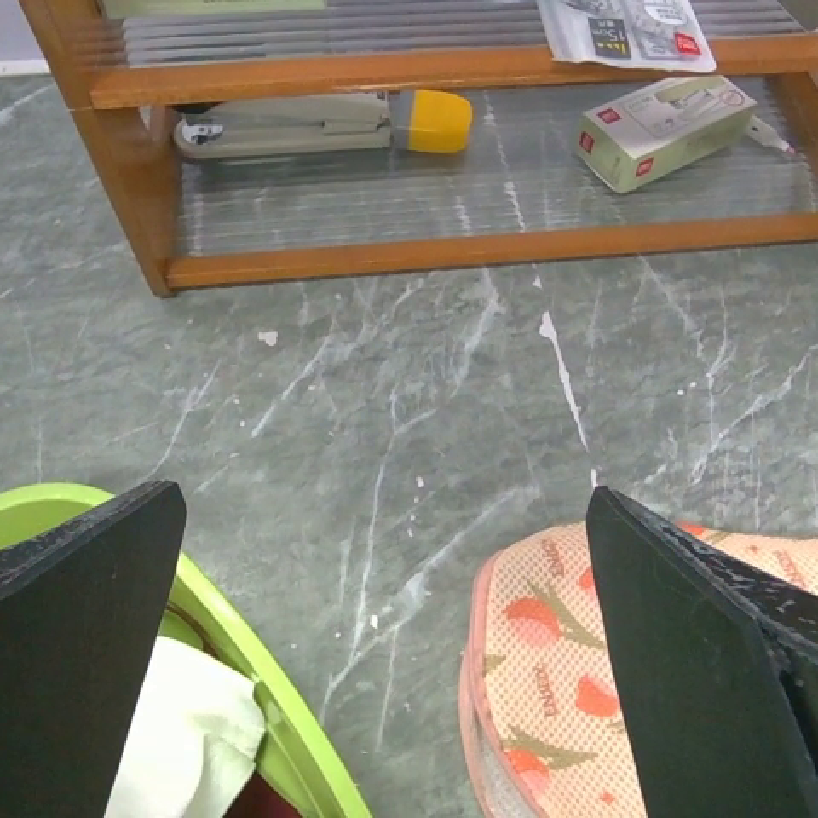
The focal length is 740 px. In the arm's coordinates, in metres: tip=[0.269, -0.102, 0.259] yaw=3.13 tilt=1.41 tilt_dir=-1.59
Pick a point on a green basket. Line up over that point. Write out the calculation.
Green basket: pixel (34, 508)
Spot straight below the gripper: (383, 700)
Gap right in the picture ≈ -0.159 m
Gap up in the picture ≈ 0.066 m
Picture right, in the arm's axes = (cos(yaw), sin(yaw)) = (cos(3.13), sin(3.13)) = (-1.000, 0.012)
Picture up, in the arm's axes = (-sin(yaw), cos(yaw)) = (-0.012, -1.000)
Move = gap right × picture right + gap up × picture up = -0.159 × (-1.000, 0.012) + 0.066 × (-0.012, -1.000) = (0.158, -0.068) m
New position = tip + move = (0.269, -0.102) + (0.158, -0.068) = (0.427, -0.170) m
Distance to move = √(0.158² + (-0.068)²) = 0.172 m
Already lined up (within 0.02 m)? 0.172 ≥ 0.02, so no
